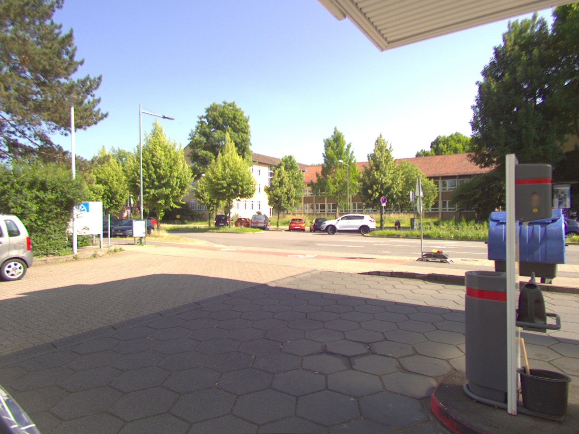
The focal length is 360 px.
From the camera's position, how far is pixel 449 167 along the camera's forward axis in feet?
224

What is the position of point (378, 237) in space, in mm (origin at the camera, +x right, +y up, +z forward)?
(6243, -1404, 25359)

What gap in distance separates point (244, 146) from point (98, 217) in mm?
48067

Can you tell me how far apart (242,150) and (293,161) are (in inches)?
383

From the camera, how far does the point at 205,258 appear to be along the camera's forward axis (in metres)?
12.2

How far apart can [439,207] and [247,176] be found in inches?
1718

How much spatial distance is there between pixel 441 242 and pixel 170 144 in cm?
2016

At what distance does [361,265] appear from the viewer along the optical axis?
10.9 metres

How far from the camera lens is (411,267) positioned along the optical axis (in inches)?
407

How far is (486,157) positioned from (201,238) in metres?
27.9

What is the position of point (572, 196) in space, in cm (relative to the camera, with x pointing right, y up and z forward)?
(2687, 187, 3466)

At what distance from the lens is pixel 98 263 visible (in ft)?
38.4

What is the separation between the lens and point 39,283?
8.27m

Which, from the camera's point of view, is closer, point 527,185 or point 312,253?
point 312,253

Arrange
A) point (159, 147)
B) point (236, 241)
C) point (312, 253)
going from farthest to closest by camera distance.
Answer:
point (159, 147) > point (236, 241) > point (312, 253)

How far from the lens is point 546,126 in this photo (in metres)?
32.6

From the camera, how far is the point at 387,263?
11634 millimetres

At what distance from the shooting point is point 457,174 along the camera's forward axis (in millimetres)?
62549

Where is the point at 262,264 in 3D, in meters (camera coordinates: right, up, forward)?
(-0.82, -1.37, 10.81)

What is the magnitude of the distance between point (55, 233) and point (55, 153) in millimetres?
9619

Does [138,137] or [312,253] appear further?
[138,137]

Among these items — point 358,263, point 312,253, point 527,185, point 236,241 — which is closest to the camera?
point 358,263

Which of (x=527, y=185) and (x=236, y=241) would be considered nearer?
(x=236, y=241)
